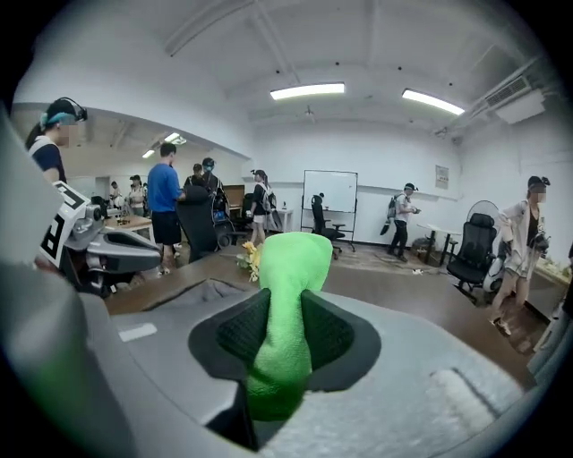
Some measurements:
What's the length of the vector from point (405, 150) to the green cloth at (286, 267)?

396 cm

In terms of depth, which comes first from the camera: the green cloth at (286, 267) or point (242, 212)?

the green cloth at (286, 267)

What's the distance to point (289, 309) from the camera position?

9 cm

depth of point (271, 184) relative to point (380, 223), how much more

72 cm

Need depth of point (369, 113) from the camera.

226 cm

